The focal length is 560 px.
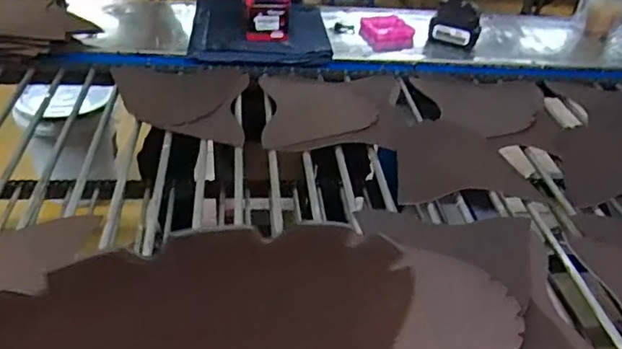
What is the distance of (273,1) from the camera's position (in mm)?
1163

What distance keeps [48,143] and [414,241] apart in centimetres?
60.9

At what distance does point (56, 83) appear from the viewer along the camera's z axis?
1.044 metres

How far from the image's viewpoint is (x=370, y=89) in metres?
1.093

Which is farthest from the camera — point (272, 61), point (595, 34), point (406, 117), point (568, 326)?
point (595, 34)

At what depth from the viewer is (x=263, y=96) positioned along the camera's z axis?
1.074 m

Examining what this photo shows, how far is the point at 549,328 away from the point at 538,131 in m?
0.505

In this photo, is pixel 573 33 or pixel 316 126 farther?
pixel 573 33

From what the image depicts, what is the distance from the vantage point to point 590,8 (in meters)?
1.356

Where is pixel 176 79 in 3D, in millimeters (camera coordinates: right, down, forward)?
(-260, -184, 1085)

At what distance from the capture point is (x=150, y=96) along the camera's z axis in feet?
3.334

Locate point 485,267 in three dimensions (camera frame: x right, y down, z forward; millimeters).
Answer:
(221, 117, 707)

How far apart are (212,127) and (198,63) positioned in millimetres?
238

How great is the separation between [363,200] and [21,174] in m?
0.522

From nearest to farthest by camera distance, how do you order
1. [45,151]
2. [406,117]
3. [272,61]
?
[45,151] → [406,117] → [272,61]

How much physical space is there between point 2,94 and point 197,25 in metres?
0.434

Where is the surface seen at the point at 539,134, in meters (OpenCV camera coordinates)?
(0.429, -0.075, 1.053)

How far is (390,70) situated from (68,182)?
0.664 metres

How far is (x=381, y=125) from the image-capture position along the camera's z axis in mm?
1001

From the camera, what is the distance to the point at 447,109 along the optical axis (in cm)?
106.3

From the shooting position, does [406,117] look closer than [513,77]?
Yes

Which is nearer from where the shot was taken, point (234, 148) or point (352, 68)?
point (234, 148)

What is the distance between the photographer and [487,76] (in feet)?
3.924
